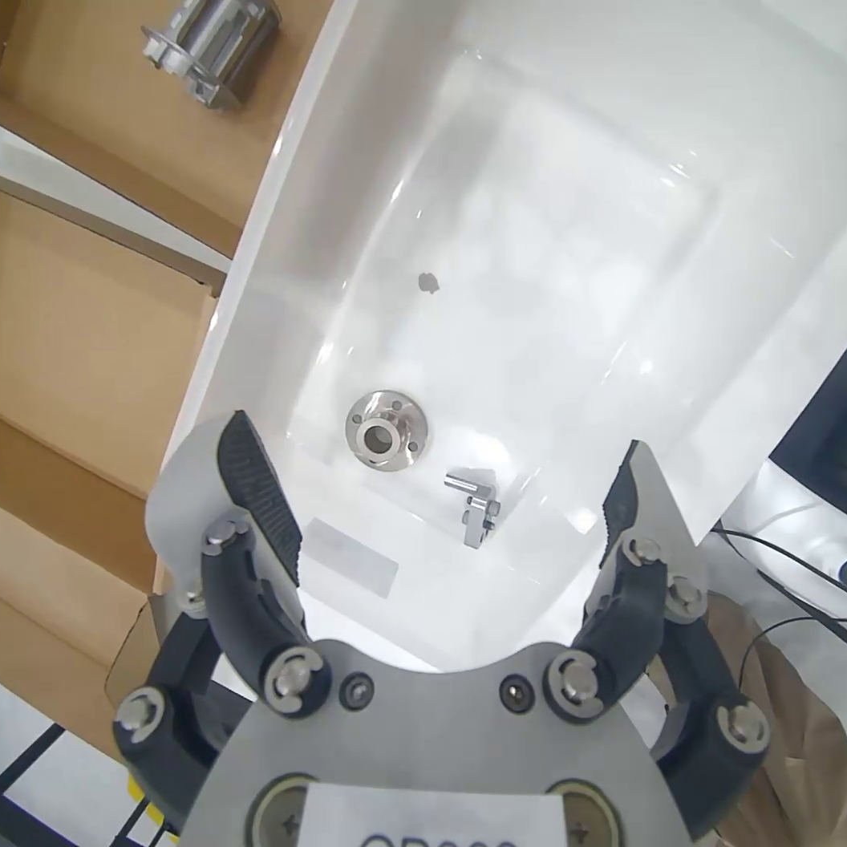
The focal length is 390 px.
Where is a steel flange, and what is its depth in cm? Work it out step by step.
Position in the image: (388, 421)
Edges: (357, 400), (416, 460)
Span in the image = √((416 - 357)² + (460 - 400)²) = 84 px
Real span ≈ 5.8 cm
Distance from the camera = focal length × real span / span in the image = 390 × 5.8 / 84 = 26.9 cm
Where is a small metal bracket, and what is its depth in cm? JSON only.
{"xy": [477, 505], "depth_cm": 25.1}
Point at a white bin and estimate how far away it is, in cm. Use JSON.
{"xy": [634, 200], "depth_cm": 20.5}
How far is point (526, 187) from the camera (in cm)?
21.2
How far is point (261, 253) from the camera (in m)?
0.171
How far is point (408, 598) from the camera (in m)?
0.305
